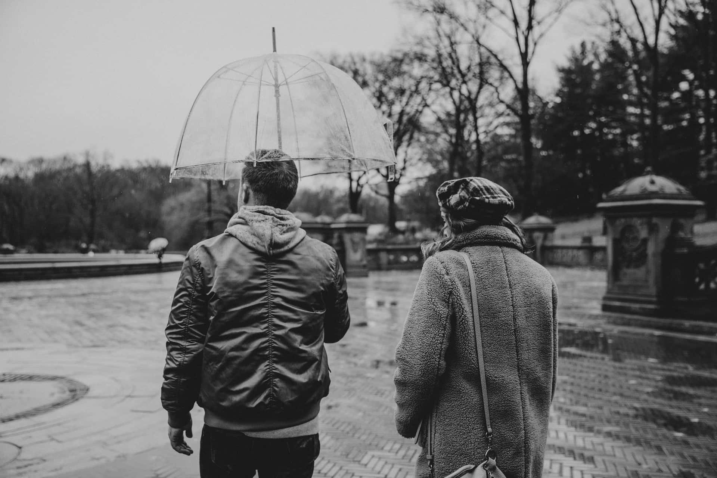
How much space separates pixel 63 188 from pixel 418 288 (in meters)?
54.2

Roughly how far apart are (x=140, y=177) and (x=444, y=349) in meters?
53.0

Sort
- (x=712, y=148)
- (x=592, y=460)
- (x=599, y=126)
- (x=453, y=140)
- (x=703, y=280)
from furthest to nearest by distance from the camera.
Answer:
(x=599, y=126) > (x=453, y=140) > (x=712, y=148) > (x=703, y=280) > (x=592, y=460)

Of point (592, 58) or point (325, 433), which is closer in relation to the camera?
point (325, 433)

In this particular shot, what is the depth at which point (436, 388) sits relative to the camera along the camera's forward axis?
207 centimetres

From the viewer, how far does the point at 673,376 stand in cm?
665

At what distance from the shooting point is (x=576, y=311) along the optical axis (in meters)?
12.0

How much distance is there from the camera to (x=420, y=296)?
2021 millimetres

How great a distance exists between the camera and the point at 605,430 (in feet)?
15.8

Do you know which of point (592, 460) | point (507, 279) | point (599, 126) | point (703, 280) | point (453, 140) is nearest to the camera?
point (507, 279)

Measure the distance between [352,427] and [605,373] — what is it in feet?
11.8

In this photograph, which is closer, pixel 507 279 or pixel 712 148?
pixel 507 279

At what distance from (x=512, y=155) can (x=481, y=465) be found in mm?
44696

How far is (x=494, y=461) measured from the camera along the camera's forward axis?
1.90m

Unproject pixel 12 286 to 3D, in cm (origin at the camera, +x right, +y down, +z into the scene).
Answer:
(-1172, 160, 1869)

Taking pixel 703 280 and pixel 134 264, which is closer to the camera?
pixel 703 280

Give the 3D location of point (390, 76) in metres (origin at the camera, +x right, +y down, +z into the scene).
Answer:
(1.79, -8.97, 30.52)

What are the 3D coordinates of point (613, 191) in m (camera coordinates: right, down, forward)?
(5.79, -1.07, 12.54)

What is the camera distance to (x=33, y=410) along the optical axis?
5.35m

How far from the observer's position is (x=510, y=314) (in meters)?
2.02

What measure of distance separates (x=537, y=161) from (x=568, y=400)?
41.6m

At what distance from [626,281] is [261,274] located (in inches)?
464

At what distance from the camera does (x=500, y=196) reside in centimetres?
209
